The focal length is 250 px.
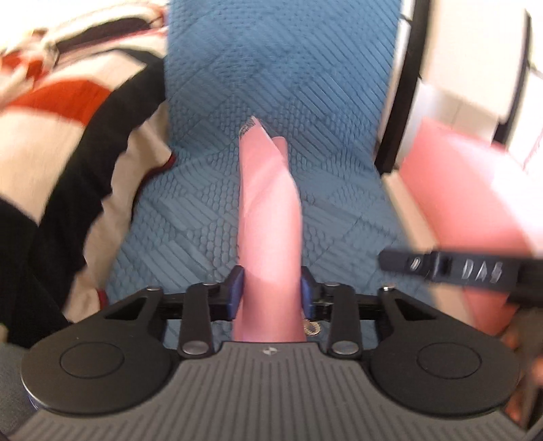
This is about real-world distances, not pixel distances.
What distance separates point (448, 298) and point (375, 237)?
0.13 metres

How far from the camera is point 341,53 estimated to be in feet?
1.09

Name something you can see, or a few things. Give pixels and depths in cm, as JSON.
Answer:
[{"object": "blue quilted cover", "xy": [210, 210], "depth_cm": 34.8}]

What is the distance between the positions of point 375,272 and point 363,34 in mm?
354

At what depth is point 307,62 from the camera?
34.7 cm

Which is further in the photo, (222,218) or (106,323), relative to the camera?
(222,218)

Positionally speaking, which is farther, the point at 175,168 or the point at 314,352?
the point at 175,168

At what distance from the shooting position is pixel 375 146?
1.535ft

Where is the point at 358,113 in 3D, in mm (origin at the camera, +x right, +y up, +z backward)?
(148, 188, -395)

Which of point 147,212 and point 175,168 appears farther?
point 175,168

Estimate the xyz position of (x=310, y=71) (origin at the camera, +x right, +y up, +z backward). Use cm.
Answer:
(6.2, 24.0, -35.6)

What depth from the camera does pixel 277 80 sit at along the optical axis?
1.192 ft

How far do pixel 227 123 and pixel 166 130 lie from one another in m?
0.11

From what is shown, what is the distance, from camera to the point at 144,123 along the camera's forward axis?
33.0 cm

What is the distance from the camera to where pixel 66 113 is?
0.640 feet

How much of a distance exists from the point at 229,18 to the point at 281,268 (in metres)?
0.36

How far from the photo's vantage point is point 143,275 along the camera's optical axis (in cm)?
25.7

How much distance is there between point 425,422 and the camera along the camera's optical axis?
0.04 m
